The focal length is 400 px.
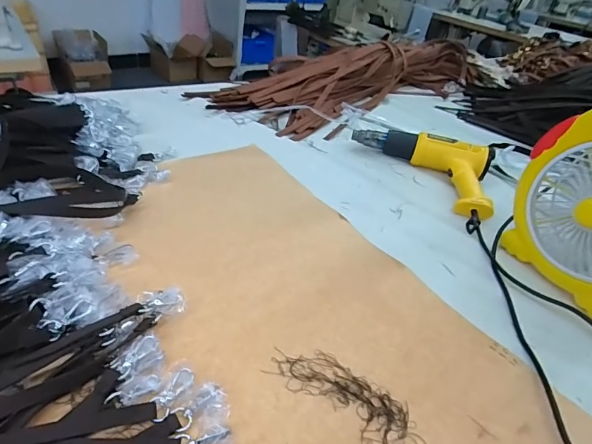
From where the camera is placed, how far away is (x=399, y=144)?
0.860 metres

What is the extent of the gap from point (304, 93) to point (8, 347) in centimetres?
84.5

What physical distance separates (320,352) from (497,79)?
1291 mm

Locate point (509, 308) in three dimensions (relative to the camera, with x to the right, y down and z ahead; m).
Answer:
(0.285, 0.116, 0.563)

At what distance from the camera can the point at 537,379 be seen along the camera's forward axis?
1.575ft

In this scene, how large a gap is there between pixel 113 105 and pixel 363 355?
2.130 ft

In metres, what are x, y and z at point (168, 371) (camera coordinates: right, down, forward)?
(-0.132, 0.154, 0.402)

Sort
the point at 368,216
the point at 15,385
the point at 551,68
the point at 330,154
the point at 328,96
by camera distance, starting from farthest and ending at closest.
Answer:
the point at 551,68 → the point at 328,96 → the point at 330,154 → the point at 368,216 → the point at 15,385

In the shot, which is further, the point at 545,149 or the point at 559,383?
the point at 545,149

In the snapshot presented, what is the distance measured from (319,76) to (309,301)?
2.411 ft

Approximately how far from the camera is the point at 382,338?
0.492 metres

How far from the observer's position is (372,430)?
0.398m

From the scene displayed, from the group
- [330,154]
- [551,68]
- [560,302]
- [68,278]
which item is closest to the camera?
[68,278]

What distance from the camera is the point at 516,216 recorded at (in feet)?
2.131

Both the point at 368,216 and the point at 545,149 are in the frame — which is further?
the point at 368,216

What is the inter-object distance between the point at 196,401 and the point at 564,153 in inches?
22.36

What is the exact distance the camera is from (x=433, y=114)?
1.139 metres

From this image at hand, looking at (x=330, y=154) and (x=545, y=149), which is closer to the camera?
(x=545, y=149)

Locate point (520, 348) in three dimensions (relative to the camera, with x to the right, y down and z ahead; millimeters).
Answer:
(273, 155, 514)

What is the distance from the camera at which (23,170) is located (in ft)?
1.937

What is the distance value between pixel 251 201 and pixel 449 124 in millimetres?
666

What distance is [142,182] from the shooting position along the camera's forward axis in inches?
25.96

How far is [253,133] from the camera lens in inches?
34.86
